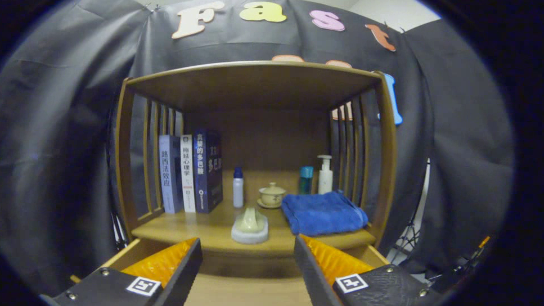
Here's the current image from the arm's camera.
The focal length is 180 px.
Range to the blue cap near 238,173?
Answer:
540 mm
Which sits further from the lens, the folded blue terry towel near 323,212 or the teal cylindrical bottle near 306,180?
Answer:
the teal cylindrical bottle
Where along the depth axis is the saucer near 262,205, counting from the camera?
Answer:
525 mm
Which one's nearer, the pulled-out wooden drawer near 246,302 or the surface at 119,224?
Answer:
the pulled-out wooden drawer near 246,302
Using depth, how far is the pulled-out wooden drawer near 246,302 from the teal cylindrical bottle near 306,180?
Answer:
421 mm
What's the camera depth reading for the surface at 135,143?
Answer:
606 mm
